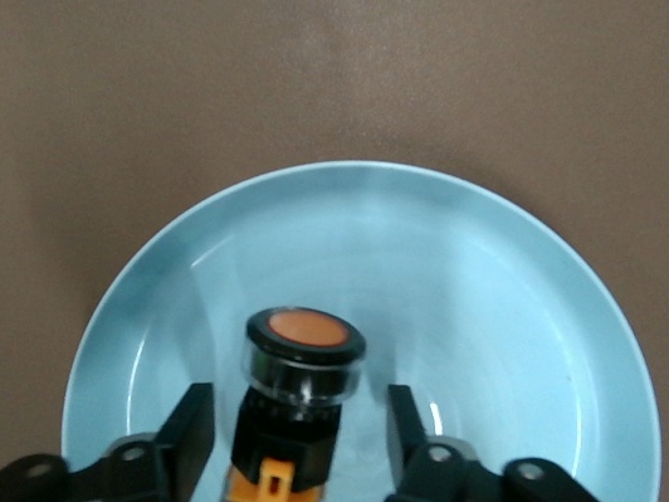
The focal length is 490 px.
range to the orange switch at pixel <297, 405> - 0.135 meters
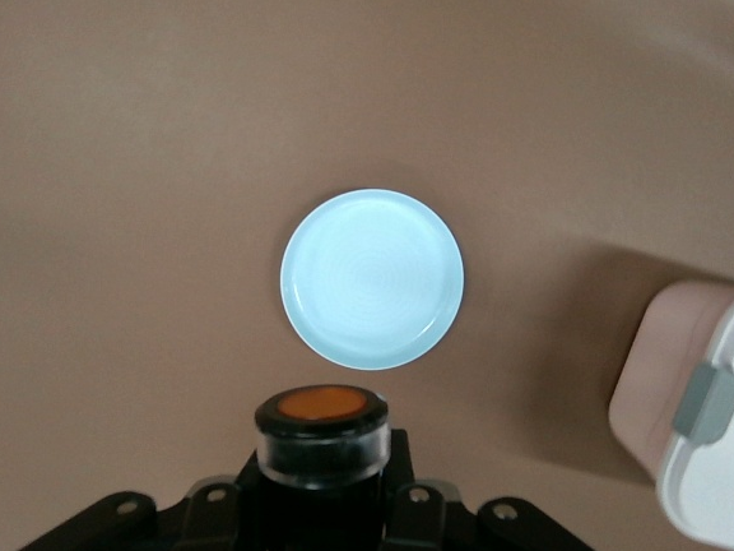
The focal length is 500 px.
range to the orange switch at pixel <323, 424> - 0.116 meters
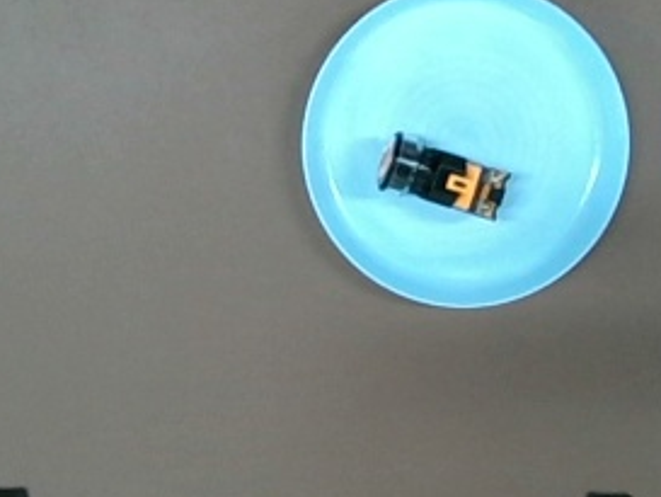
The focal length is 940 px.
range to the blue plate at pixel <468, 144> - 0.543 meters
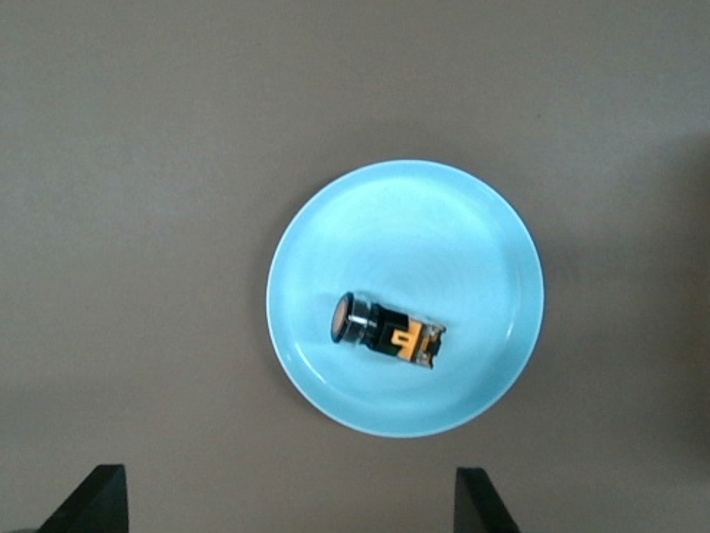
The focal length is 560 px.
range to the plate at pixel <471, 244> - 0.389 meters
